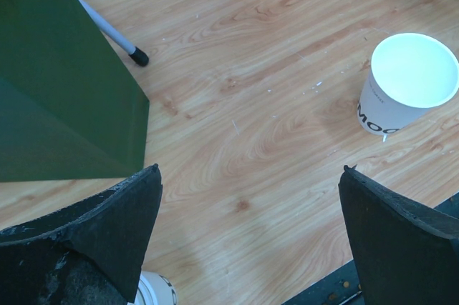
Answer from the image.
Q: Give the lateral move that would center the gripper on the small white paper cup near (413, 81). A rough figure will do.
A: Right 16 centimeters.
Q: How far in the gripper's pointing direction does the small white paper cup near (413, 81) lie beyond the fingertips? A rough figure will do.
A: 16 centimeters.
